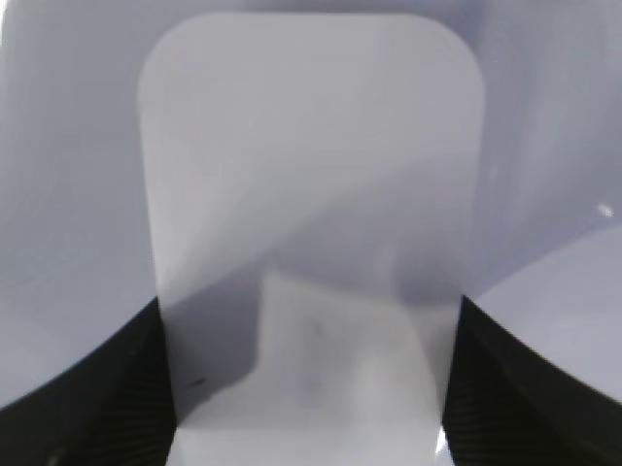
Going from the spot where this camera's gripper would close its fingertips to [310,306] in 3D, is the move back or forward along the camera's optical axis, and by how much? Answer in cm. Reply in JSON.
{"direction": "back", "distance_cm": 1.9}

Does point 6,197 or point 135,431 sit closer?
point 135,431

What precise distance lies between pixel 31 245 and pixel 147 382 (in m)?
0.067

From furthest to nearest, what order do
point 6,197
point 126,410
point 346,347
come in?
point 6,197 → point 346,347 → point 126,410

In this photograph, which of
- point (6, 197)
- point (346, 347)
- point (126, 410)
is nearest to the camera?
point (126, 410)

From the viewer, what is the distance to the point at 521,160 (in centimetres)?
11.8

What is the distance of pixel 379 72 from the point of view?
87mm

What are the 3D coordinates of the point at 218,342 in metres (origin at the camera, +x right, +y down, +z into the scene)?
(-0.021, 0.028, 0.104)

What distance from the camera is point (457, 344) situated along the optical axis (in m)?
0.097

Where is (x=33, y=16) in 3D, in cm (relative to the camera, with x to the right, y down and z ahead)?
(-6.2, -4.4, 10.7)

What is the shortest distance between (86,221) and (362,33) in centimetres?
8.8

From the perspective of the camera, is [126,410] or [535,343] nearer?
[126,410]

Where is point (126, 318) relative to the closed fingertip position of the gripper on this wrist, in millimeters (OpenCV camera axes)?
(-54, 5, 21)

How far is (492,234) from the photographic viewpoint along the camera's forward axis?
0.127 metres

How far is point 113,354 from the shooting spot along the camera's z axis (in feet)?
0.282

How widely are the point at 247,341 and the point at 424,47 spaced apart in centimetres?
7.0

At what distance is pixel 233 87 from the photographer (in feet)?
0.288

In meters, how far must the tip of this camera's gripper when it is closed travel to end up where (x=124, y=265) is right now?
0.054

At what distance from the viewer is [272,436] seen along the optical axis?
0.114 metres

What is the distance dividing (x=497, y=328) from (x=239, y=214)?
5.5cm

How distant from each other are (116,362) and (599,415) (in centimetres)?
7.6

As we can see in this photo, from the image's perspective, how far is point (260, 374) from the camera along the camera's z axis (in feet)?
0.353

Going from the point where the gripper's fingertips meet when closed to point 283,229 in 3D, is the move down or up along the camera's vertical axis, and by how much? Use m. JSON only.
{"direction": "up", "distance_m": 0.023}

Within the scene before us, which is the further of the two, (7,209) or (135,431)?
(7,209)

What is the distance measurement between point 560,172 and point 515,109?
0.068 feet

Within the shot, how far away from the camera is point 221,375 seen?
0.107 m

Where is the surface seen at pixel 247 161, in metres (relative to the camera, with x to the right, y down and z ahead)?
(-0.013, -0.010, 0.092)
